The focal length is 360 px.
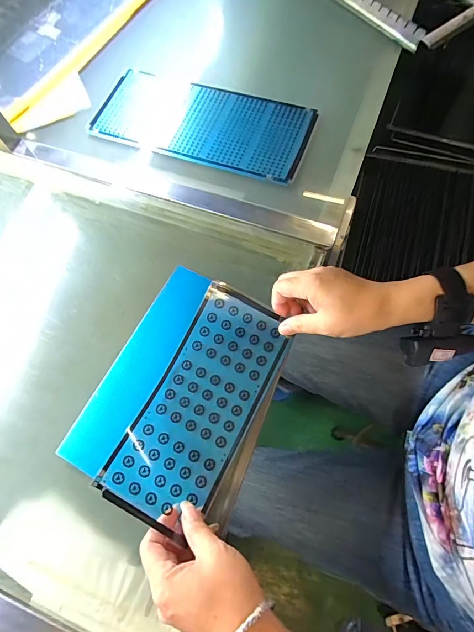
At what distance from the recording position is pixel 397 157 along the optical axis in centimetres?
117.5

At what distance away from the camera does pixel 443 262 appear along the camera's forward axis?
4.799ft

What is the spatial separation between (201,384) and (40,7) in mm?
725

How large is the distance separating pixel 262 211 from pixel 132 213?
178 mm

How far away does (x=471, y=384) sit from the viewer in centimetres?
40.7

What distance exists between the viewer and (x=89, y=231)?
0.487 metres

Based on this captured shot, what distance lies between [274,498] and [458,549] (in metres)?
0.242

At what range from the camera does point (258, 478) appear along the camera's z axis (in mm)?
529

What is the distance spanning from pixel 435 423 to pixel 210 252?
33.6 cm

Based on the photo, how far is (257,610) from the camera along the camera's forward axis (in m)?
0.264

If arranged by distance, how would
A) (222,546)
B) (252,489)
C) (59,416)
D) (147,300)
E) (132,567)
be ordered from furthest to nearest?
1. (252,489)
2. (147,300)
3. (59,416)
4. (132,567)
5. (222,546)

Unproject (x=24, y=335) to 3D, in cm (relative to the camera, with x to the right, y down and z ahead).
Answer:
(-26.0, 2.4, 44.1)

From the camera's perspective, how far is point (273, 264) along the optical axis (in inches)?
18.19

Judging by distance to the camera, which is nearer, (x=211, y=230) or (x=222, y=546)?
(x=222, y=546)

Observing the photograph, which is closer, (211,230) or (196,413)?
(196,413)

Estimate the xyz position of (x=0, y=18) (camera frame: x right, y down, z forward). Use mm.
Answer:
(-411, -517, 628)

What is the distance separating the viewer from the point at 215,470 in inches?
14.79

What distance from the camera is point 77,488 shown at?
1.276 feet

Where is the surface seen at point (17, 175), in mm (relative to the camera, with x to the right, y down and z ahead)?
(-318, -204, 524)

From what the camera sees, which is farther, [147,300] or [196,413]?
[147,300]

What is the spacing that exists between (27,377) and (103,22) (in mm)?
592

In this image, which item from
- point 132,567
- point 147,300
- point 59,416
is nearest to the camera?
point 132,567

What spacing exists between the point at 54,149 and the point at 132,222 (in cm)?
18.1
